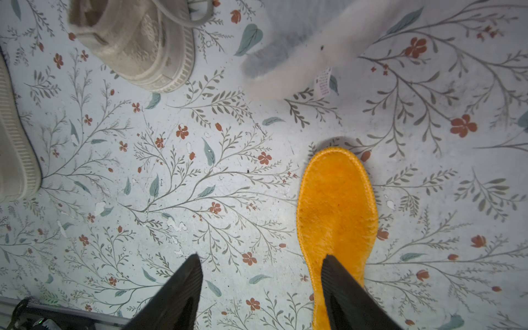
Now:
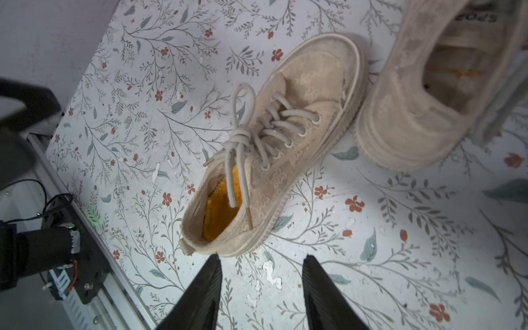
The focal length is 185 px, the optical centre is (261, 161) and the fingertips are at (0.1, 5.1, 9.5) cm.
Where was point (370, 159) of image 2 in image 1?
[167, 90]
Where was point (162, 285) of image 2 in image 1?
[129, 296]
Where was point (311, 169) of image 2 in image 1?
[143, 131]
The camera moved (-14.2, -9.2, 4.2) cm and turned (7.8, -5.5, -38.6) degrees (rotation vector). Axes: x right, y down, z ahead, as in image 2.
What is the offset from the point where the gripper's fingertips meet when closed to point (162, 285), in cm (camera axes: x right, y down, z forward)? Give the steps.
In image 1: (129, 296)
Lens distortion: small, but non-square pixels can throw off triangulation
Depth by eye ≈ 26.3 cm
Right of the camera ≈ -14.1 cm
Down from the camera ≈ 16.5 cm
From the fingertips = (right, down, depth) − fingertips = (-14.1, 16.5, 26.3) − (0.1, 5.1, 9.5) = (-14.2, 11.4, 16.8) cm
Between the fingers? no
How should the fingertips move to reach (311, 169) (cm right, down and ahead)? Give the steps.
In image 1: (143, 131)
Lens distortion: small
With the camera's turn undone = (143, 131) rotated by (-7.8, 5.5, 38.6) degrees = (201, 100)
Shift in x = 201 − 311 = -110 px
Pixels from centre = 201 − 261 = -60 px
Depth = (focal length × move right − pixels from centre × move ahead) / shift = (185 × (-14.2) − (-60) × 4.2) / (-110) = (-2627 − (-252)) / (-110) = -2375 / (-110) = 21.6 cm
Right of the camera = (x − centre x) × depth / focal length = (311 − 261) × 21.6 / 185 = 5.8 cm
Down from the camera = (y − centre y) × depth / focal length = (169 − 161) × 21.6 / 185 = 0.9 cm
From the fingertips = (right, down, depth) − fingertips = (5.8, 0.9, 21.6) − (0.1, 5.1, 9.5) = (5.7, -4.2, 12.1) cm
Between the fingers? no
